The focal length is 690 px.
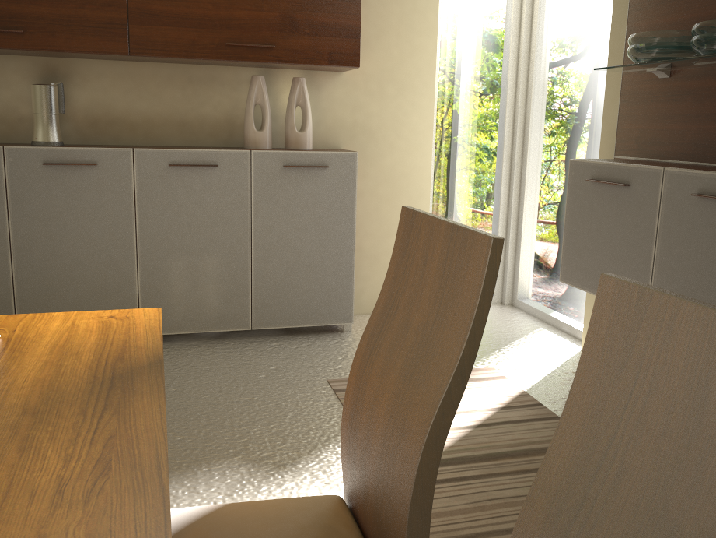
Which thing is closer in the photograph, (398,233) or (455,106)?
(398,233)

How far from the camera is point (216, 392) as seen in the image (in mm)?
3020

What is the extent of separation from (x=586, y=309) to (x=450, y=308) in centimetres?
289

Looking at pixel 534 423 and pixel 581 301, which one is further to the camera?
pixel 581 301

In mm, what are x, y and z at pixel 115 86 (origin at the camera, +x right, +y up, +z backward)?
(-1280, 965, -3640)

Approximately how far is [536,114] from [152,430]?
153 inches

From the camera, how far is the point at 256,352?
3.55 m

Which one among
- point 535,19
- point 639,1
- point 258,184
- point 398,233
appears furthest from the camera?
point 535,19

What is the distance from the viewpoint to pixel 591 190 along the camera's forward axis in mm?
2955

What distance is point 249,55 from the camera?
347cm

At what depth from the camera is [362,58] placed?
3.97 meters

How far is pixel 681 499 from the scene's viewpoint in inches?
22.1

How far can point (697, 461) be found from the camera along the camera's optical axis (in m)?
0.56

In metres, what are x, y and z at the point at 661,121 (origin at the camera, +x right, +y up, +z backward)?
(1.33, 0.65, -3.01)

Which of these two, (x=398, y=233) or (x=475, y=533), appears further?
(x=475, y=533)

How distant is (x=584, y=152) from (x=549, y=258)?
2.31 feet

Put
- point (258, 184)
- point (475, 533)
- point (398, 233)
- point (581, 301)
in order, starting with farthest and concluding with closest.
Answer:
point (581, 301)
point (258, 184)
point (475, 533)
point (398, 233)

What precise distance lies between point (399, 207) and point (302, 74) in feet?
3.20

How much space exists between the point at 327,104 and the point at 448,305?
10.3 feet

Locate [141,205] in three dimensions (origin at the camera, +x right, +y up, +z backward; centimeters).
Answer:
(-109, 32, -347)

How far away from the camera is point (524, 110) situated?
438 cm

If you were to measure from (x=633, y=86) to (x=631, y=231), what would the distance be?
86 cm

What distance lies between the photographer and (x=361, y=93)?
402 centimetres
